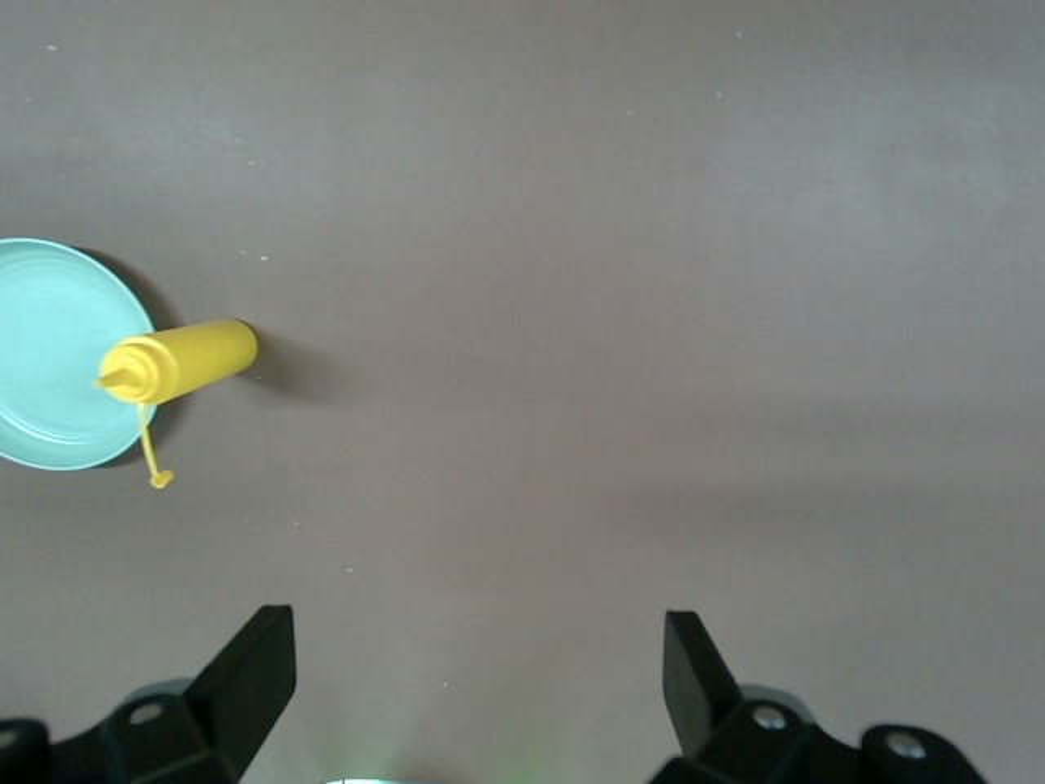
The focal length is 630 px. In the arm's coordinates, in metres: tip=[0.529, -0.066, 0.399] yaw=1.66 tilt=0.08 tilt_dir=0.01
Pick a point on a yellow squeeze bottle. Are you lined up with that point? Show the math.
Yellow squeeze bottle: pixel (151, 368)
Going straight down, the gripper lands at: (512, 374)
Offset right in the image ≈ -0.232 m
Offset up in the image ≈ 0.032 m
Image right, in the arm's axes = (cos(yaw), sin(yaw)) = (cos(1.66), sin(1.66)) = (-0.089, 0.996)
Image up, in the arm's axes = (-sin(yaw), cos(yaw)) = (-0.996, -0.089)
Move = offset right * image right + offset up * image up = -0.232 * (-0.089, 0.996) + 0.032 * (-0.996, -0.089) = (-0.011, -0.234) m
New position = tip + move = (0.529, -0.066) + (-0.011, -0.234) = (0.518, -0.300) m
Length of the move = sqrt((-0.011)^2 + (-0.234)^2) = 0.234 m
Lined up (within 0.02 m)? 0.234 >= 0.02, so no
